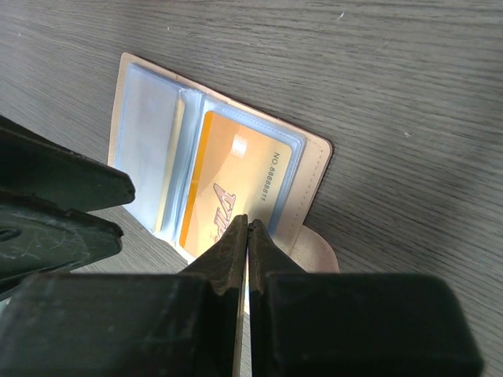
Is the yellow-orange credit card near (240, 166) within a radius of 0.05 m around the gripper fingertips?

yep

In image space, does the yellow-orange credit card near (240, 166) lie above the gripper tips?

yep

